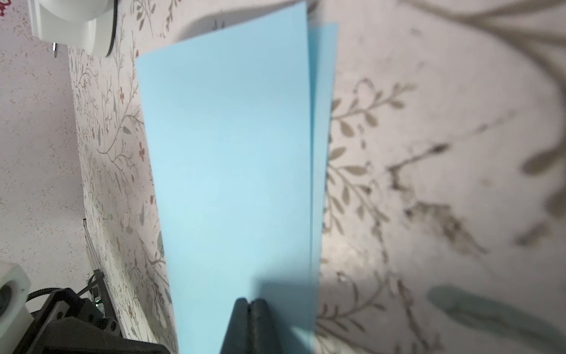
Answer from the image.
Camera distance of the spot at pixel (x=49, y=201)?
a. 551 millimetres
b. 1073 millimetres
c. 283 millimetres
a. 551 millimetres
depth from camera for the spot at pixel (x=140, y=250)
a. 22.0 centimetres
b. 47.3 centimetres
a. 22.0 centimetres
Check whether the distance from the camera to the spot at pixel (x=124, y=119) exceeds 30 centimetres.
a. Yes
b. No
b. No
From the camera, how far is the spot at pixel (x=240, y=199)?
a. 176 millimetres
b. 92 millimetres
b. 92 millimetres
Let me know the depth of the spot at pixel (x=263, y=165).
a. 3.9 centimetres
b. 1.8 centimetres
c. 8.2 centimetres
c. 8.2 centimetres
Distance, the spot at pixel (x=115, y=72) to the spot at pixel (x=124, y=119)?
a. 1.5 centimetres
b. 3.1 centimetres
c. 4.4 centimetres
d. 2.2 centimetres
c. 4.4 centimetres
